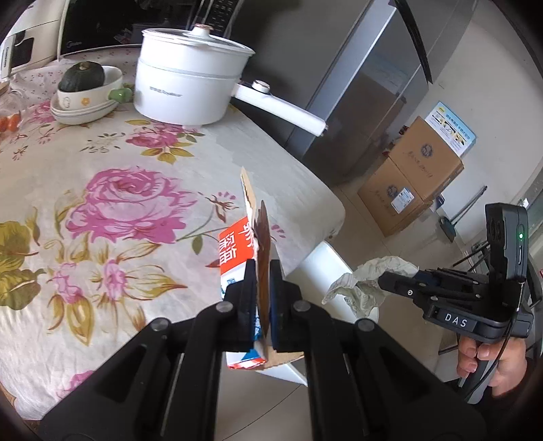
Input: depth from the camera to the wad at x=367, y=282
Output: I'd estimate 17.2 cm.
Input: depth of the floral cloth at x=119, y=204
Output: I'd estimate 21.6 cm.
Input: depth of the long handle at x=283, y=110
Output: I'd estimate 38.1 cm.
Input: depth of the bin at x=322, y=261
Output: I'd estimate 40.1 cm.
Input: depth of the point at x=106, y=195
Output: I'd estimate 21.3 cm.
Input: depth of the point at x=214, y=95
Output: I'd estimate 33.5 cm.
